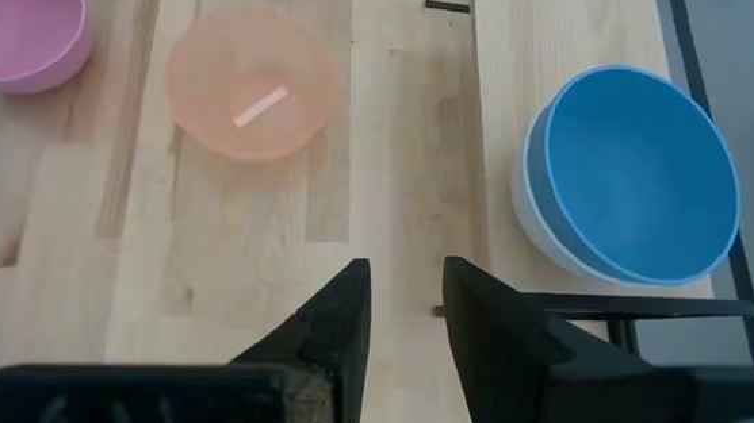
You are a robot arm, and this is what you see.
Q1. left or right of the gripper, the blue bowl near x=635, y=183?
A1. right

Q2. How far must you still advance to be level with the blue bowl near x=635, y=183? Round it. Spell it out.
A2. nine inches

